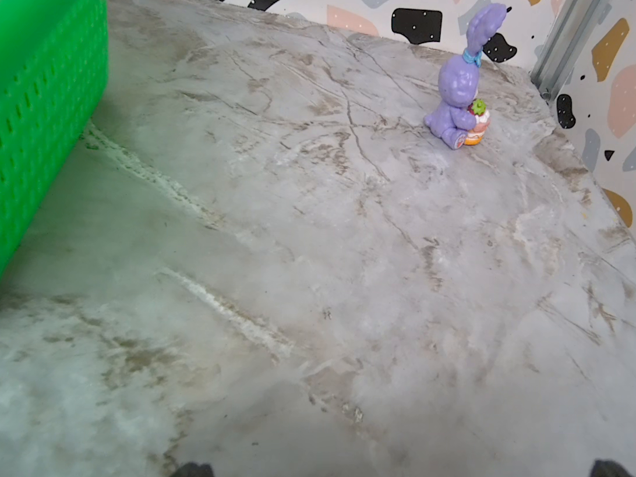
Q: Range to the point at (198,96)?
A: 285 millimeters
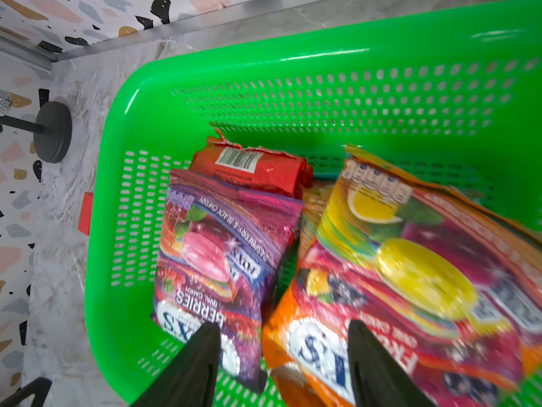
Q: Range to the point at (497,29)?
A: 96 millimeters
